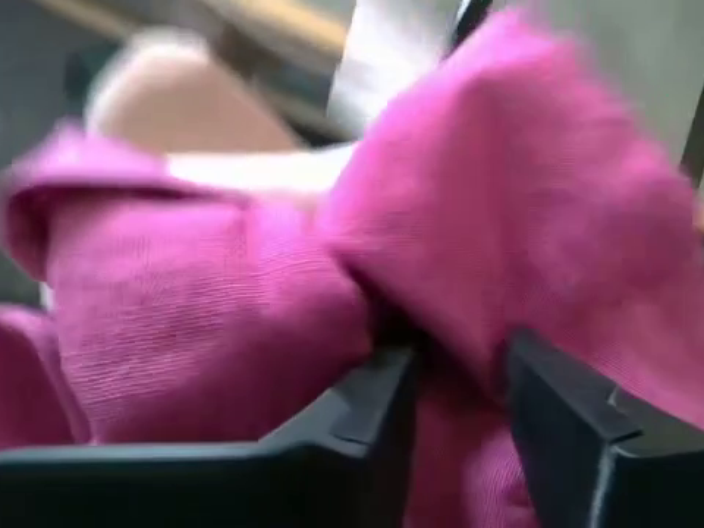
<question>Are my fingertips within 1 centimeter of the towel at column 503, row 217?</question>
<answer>no</answer>
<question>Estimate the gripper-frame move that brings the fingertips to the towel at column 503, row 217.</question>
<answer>right 0.4 inches; up 1.1 inches; forward 0.5 inches</answer>
